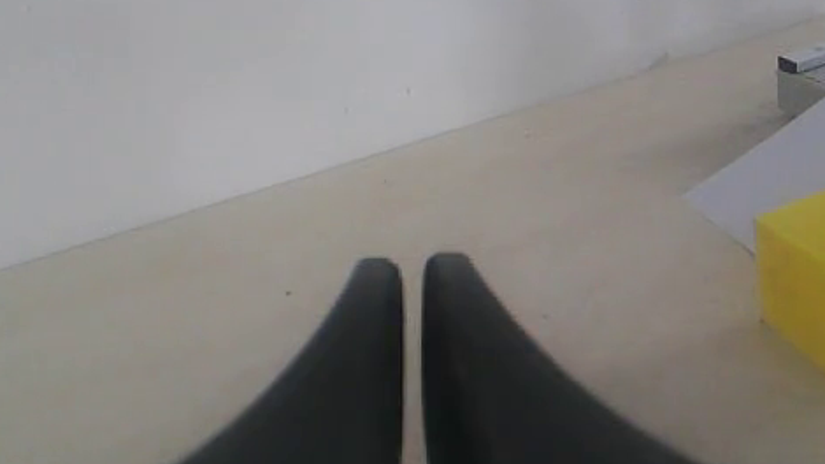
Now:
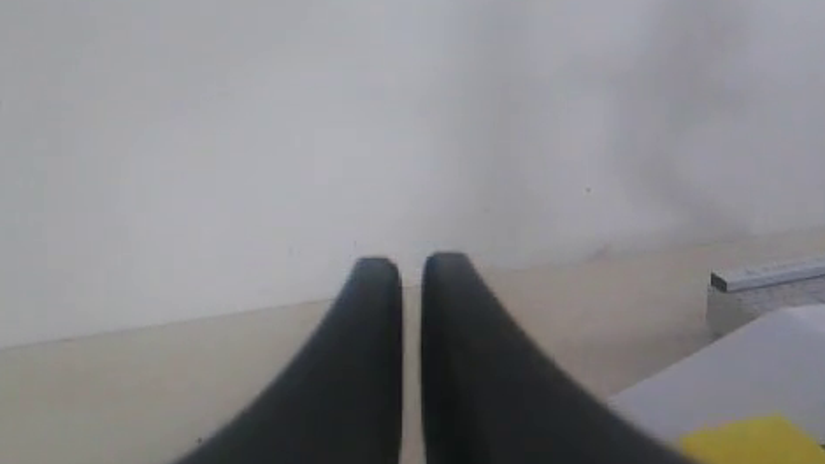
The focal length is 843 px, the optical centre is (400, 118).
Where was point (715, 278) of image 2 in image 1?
[782, 61]
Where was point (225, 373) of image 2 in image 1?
[304, 232]
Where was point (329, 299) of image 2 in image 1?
[393, 149]
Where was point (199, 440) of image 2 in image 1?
[289, 294]
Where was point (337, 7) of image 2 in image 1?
out of view
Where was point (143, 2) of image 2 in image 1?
out of view
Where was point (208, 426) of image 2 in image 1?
[295, 281]
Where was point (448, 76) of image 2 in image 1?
out of view
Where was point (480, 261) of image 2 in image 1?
[537, 88]
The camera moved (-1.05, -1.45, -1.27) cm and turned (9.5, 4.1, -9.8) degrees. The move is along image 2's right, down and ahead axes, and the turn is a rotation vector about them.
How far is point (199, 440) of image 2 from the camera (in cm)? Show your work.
Match in image 1: (289, 294)
Lens distortion: small
Corrected for the turn = (289, 294) rotated by (-9.5, -4.1, 9.8) degrees = (177, 421)
Disparity in x = 177 − 199 = -22 px
Pixels from centre = 177 − 400 = -223 px
Depth = (focal length × move right − pixels from centre × move ahead) ÷ disparity = (843 × (-1.05) − (-223) × (-1.27)) ÷ (-22) = (-885.15 − 283.21) ÷ (-22) = -1168.36 ÷ (-22) = 53.1 cm
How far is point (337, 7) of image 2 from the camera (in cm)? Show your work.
Match in image 1: out of view, so can't triangulate
Depth by eye ≈ 66.3 cm
